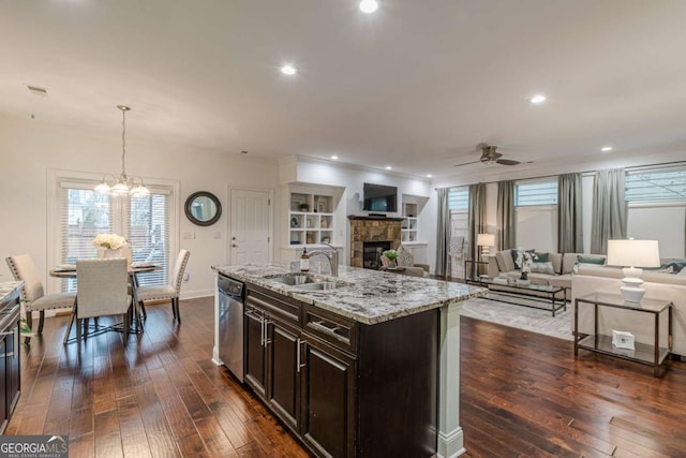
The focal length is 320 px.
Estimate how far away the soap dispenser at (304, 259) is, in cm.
269.7
